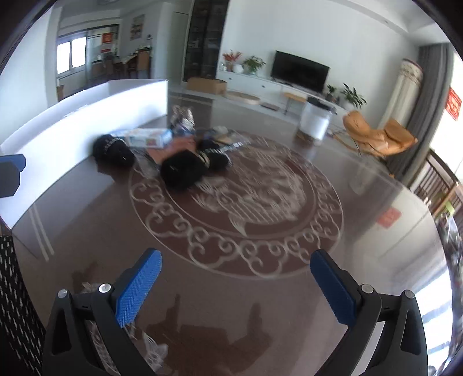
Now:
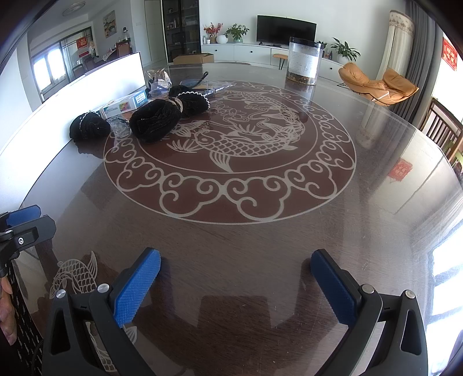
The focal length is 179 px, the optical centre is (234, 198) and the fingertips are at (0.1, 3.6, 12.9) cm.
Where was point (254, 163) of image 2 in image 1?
[263, 229]
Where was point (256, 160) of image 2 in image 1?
[265, 227]
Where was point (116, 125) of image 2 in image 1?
[141, 159]
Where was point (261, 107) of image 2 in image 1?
[272, 170]
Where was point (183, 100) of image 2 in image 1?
[210, 158]
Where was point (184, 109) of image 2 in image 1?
[210, 166]
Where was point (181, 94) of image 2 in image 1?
[209, 151]
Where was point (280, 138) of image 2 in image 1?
[285, 207]
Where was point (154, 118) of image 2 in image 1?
[184, 172]
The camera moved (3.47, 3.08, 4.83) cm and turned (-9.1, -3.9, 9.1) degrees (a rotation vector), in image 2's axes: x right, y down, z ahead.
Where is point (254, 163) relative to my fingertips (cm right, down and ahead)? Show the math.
In image 1: (263, 229)
Lens distortion: small
Without the rotation = (263, 229) rotated by (9.1, 3.9, -9.1) degrees = (278, 195)
Parallax in y = 195 - 163 = 32 px
Pixels from centre = 195 - 198 = -3 px
Depth = (focal length × move down - pixels from centre × move ahead) / parallax = (179 × 3.08 - (-3) × 4.83) / 32 = (551.32 - (-14.49)) / 32 = 565.81 / 32 = 17.7 cm
Right of the camera ≈ 2.1 cm
Down from the camera ≈ -3.6 cm
Offset = (right, down, depth) - fingertips = (2.1, -3.6, 17.7) - (0.1, 3.6, 12.9) = (2.0, -7.2, 4.8) cm
Would closing now pinch that exact spot? no
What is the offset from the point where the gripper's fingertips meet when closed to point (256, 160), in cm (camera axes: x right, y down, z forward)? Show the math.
In image 1: (265, 227)
Lens distortion: small
Without the rotation = (265, 227) rotated by (9.1, 3.9, -9.1) degrees = (279, 192)
Parallax in y = 192 - 160 = 32 px
Pixels from centre = 192 - 198 = -6 px
Depth = (focal length × move down - pixels from centre × move ahead) / parallax = (179 × 3.08 - (-6) × 4.83) / 32 = (551.32 - (-28.98)) / 32 = 580.3 / 32 = 18.1 cm
Right of the camera = (x - centre x) × depth / focal length = (256 - 234) × 18.1 / 179 = 2.2 cm
Down from the camera = (y - centre y) × depth / focal length = (160 - 198) × 18.1 / 179 = -3.8 cm
Offset = (right, down, depth) - fingertips = (2.2, -3.8, 18.1) - (0.1, 3.6, 12.9) = (2.1, -7.4, 5.2) cm
Would closing now pinch that exact spot? no
